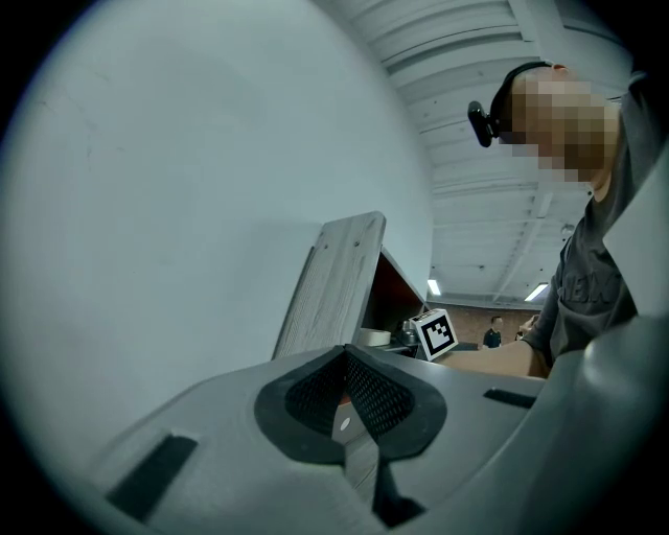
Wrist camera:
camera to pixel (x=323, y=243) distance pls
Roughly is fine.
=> The camera is 28cm from pixel (x=323, y=243).
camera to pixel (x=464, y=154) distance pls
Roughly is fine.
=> The camera is 111cm from pixel (x=464, y=154).
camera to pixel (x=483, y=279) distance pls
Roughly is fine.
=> The camera is 315cm from pixel (x=483, y=279).
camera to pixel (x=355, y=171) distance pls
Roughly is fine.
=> The camera is 39cm from pixel (x=355, y=171).
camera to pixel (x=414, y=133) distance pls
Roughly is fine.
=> The camera is 95cm from pixel (x=414, y=133).
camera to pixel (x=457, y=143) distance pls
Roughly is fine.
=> The camera is 105cm from pixel (x=457, y=143).
